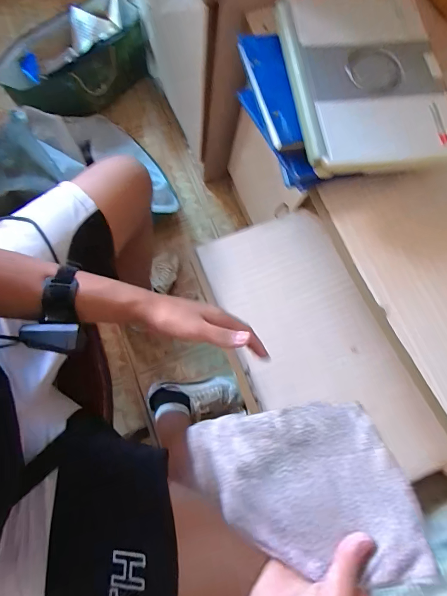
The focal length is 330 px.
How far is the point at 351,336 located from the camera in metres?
0.667

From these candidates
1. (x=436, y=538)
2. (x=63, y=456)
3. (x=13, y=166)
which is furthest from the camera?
(x=13, y=166)

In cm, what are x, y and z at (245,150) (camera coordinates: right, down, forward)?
(6.7, -47.3, 101.1)

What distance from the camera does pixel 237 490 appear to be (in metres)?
0.339

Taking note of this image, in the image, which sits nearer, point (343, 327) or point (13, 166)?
point (343, 327)

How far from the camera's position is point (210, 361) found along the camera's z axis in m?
1.087

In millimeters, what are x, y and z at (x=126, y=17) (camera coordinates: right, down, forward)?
(-358, -1041, 1085)

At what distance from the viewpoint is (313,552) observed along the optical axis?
319 mm

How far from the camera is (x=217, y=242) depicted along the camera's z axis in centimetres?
67.9

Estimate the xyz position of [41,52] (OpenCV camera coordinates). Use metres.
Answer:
(-0.606, -0.820, 0.965)

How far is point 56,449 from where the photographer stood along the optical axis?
46.6 centimetres

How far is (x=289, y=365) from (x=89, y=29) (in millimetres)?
1203

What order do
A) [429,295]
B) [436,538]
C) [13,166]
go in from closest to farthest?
[429,295], [436,538], [13,166]

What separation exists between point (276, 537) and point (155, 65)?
4.579ft

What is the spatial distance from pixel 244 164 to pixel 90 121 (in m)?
0.578

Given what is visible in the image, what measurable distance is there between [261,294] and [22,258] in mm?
434

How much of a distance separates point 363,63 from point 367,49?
0.071ft

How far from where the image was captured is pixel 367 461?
334mm

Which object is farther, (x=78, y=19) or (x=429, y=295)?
(x=78, y=19)

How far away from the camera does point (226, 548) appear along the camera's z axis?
1.668 ft

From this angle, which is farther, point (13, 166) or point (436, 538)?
point (13, 166)

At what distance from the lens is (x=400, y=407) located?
2.164 feet

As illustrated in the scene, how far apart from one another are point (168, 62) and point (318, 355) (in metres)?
1.156
